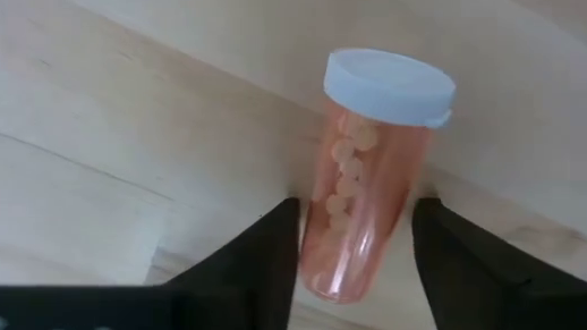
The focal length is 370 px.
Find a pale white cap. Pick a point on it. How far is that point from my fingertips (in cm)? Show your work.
Where the fingertips would meet: at (354, 213), depth ≈ 10.9 cm
Pale white cap: at (389, 89), depth ≈ 7.7 cm
Ahead = object depth - fingertip depth = 7.7 - 10.9 = -3.2 cm
Right of the fingertips ≈ 0.4 cm
Down from the fingertips ≈ -3.2 cm
Straight-line distance = √(ahead² + right² + down²) = √((-3.2)² + 0.4² + (-3.2)²) = 4.5 cm
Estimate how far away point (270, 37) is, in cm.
8.8
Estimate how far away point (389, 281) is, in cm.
12.4
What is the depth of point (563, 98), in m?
0.091
